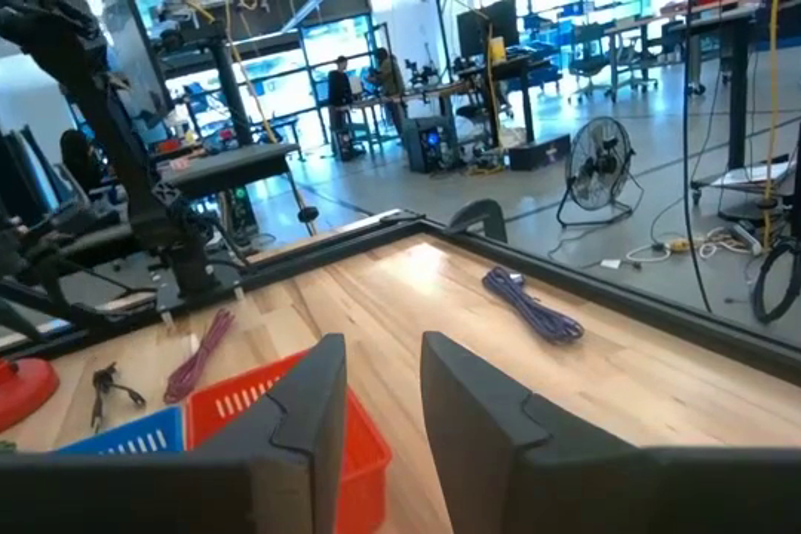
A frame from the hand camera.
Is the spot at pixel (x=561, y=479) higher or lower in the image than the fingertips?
Lower.
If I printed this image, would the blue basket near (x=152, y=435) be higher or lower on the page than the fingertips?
Lower.
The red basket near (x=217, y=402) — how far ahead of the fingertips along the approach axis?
0.220 meters.
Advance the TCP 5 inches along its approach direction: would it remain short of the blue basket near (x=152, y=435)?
Yep.
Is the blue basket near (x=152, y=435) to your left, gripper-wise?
Yep.
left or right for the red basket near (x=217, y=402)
Left.
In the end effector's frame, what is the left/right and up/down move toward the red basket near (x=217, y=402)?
Left by 0.107 meters and down by 0.173 meters.
